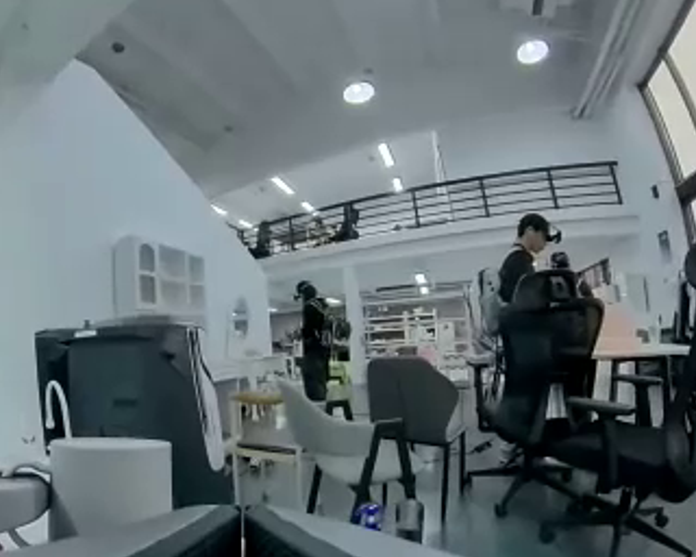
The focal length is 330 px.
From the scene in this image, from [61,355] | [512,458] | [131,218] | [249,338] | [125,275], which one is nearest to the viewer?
[61,355]

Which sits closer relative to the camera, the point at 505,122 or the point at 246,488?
the point at 246,488

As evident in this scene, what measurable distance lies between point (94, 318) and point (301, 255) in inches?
190.01

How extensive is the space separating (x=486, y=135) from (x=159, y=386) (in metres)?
6.66

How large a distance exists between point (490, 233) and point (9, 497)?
20.637 ft

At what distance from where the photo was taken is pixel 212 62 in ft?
16.92

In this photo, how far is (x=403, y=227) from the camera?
20.767 feet

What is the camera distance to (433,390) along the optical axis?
1406 millimetres

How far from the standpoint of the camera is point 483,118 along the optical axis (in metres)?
6.09

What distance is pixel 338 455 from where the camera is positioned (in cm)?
105.8

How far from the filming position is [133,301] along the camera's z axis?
228.4 cm

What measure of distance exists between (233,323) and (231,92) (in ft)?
15.42

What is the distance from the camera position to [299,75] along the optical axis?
582.6cm

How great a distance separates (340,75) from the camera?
5.87m

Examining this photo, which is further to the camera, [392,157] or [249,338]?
[392,157]

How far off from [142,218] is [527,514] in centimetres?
367.5

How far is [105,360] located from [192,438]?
0.53 metres

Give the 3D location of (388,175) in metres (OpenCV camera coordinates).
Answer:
(0.963, -2.367, 7.911)

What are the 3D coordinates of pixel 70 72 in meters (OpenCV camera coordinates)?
(-2.382, -2.146, 2.251)

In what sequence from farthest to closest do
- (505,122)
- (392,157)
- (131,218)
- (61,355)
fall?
1. (392,157)
2. (505,122)
3. (131,218)
4. (61,355)

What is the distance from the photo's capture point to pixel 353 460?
3.359ft

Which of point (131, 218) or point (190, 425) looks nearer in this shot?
point (190, 425)

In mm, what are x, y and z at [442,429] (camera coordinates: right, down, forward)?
(440, 633, 1378)
